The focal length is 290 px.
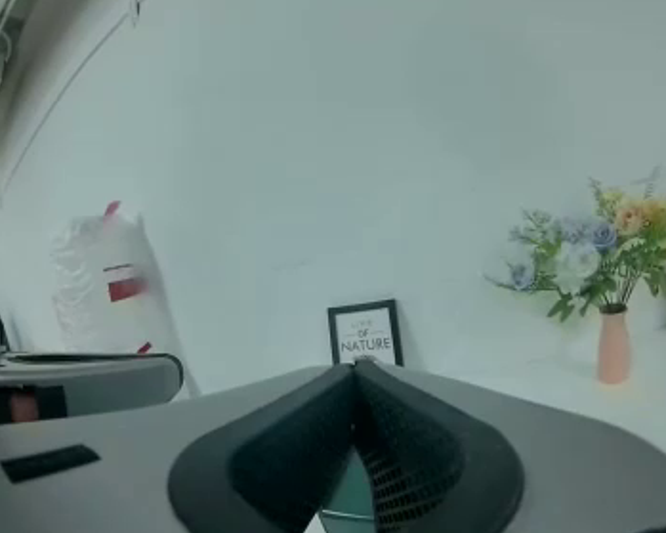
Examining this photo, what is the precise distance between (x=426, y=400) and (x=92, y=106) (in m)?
1.496

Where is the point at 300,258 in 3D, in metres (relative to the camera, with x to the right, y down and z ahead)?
(-0.074, -0.017, 0.653)

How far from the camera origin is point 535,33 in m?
0.366

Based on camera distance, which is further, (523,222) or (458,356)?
(458,356)

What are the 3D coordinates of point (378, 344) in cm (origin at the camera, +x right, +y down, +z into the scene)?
(9.2, 16.1, 58.4)

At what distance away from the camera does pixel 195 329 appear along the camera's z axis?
0.839 metres

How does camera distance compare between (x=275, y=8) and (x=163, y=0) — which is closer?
(x=275, y=8)

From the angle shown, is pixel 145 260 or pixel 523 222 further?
pixel 145 260

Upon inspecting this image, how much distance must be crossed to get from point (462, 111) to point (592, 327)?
49.3cm

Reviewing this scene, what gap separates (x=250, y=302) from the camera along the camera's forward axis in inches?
28.86

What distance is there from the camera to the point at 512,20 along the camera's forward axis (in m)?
0.375

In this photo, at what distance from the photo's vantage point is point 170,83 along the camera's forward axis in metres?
0.710

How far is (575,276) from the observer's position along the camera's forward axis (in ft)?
1.027

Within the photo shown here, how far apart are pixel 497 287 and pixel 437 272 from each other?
0.388ft

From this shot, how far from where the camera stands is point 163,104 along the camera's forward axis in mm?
736

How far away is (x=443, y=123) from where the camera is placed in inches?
18.85

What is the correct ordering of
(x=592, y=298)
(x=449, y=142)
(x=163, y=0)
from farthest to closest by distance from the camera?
1. (x=163, y=0)
2. (x=449, y=142)
3. (x=592, y=298)

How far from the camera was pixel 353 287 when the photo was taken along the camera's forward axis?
61.7 cm

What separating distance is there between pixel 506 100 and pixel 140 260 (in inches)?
42.14

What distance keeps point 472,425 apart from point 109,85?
1.402 meters

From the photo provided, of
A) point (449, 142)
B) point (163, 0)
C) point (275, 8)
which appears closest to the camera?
point (449, 142)

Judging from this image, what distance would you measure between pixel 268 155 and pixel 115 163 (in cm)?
69.7

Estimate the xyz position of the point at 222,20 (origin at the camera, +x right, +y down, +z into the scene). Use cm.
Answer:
(-32.3, -67.3, 60.5)
